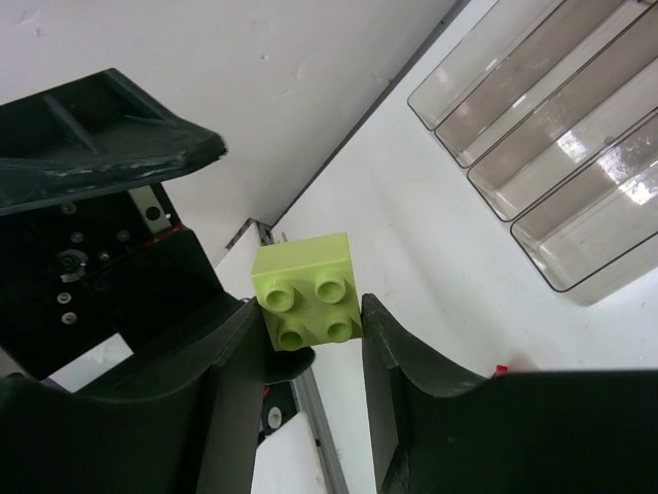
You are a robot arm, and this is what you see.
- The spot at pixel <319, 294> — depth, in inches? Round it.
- 5 inches
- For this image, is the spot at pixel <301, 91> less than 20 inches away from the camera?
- no
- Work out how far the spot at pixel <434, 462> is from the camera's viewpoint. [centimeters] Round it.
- 5 centimeters
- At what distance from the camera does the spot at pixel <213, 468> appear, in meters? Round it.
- 0.07 meters
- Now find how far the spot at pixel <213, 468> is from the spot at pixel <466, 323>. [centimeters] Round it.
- 39 centimeters
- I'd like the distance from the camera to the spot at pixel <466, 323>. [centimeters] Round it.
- 43 centimeters
